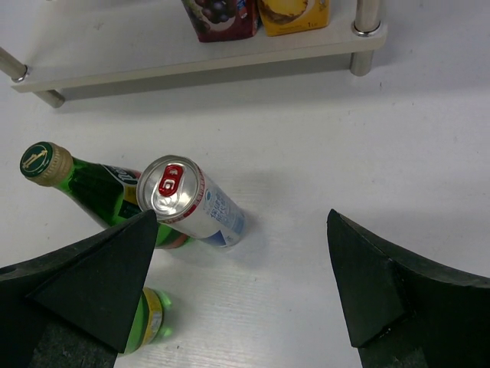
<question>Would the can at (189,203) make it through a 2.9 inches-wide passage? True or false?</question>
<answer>True.</answer>
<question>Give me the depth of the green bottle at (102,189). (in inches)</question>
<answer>8.8</answer>
